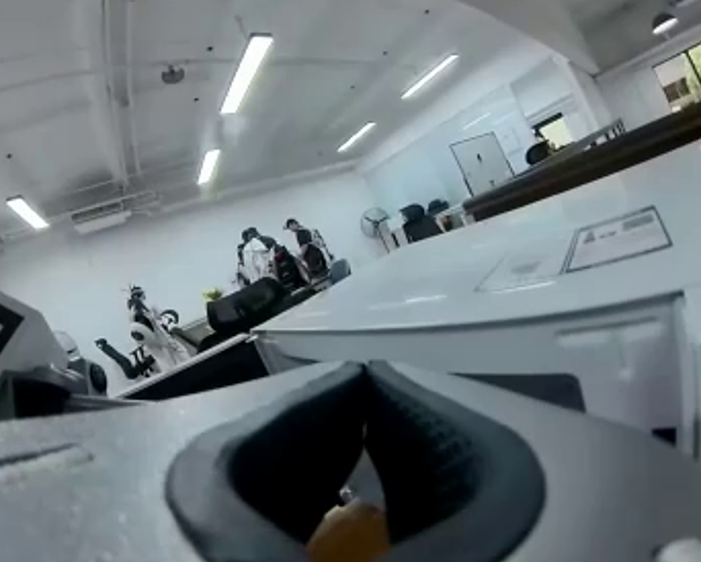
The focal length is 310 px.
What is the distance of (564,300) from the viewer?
11.3cm

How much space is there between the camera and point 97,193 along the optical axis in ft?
13.048

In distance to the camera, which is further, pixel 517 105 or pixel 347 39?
pixel 517 105

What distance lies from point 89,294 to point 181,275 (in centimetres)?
153.8

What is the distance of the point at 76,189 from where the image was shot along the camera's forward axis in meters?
3.704

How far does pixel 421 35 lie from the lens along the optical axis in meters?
3.162

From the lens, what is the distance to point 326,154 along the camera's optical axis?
520.5 centimetres

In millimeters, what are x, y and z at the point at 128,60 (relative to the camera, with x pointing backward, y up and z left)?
(-2145, 1995, 2228)

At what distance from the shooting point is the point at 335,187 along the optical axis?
546.8 centimetres

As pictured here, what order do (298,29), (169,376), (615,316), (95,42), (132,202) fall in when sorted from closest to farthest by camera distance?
(615,316), (169,376), (95,42), (298,29), (132,202)

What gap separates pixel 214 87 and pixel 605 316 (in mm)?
4065

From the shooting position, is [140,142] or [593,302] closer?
[593,302]

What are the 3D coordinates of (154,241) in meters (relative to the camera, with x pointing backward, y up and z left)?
(-4.547, 0.524, 3.157)

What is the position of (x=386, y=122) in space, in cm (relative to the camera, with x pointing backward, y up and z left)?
(-494.5, 278.8, -63.0)

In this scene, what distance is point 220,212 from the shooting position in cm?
491.2

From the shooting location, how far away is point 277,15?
234.5 centimetres

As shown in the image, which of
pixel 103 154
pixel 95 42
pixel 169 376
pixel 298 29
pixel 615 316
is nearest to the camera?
pixel 615 316

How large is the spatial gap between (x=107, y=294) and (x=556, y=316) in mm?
5619

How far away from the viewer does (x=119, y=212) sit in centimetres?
422.7

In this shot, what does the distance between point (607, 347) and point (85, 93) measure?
4068 millimetres

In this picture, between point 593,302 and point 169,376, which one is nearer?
point 593,302

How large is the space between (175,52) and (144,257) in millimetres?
3223

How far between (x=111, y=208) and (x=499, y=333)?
5.720 metres
